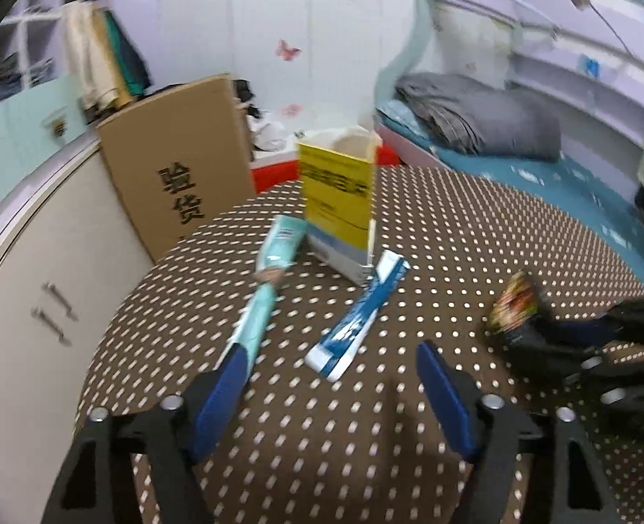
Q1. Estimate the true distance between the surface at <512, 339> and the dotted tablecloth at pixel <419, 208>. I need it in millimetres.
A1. 165mm

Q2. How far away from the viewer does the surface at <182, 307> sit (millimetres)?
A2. 186mm

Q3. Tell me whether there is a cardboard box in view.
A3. Yes, there is a cardboard box in view.

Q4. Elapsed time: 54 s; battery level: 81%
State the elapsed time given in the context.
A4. The elapsed time is 54 s.

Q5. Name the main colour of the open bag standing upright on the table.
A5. The open bag is mainly yellow.

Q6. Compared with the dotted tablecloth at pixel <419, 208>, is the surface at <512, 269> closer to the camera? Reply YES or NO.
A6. YES

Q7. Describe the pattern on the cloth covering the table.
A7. White dots on brown

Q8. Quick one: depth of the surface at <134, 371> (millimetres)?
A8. 147mm

